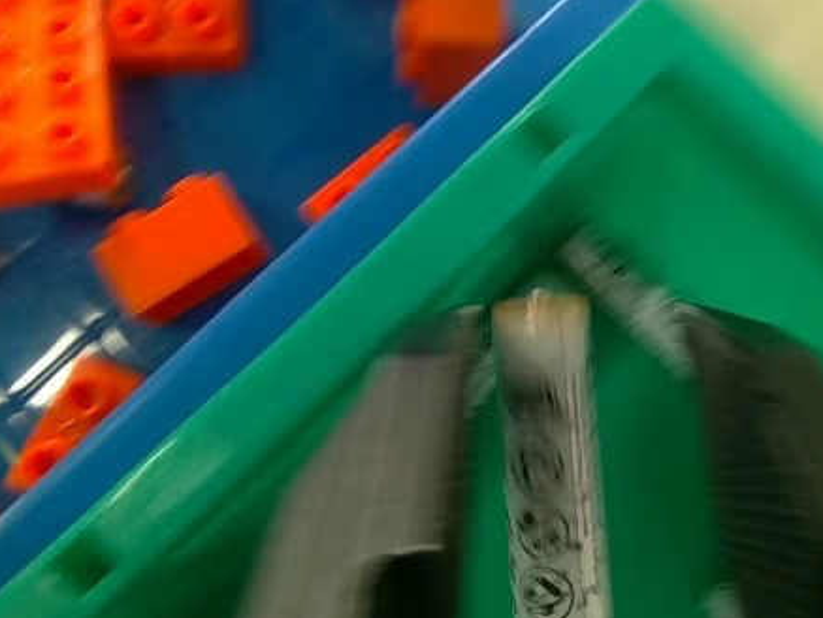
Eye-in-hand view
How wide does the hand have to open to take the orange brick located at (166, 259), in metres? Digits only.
0.021
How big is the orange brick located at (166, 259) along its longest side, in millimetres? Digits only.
32
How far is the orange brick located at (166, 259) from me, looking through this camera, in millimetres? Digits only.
155
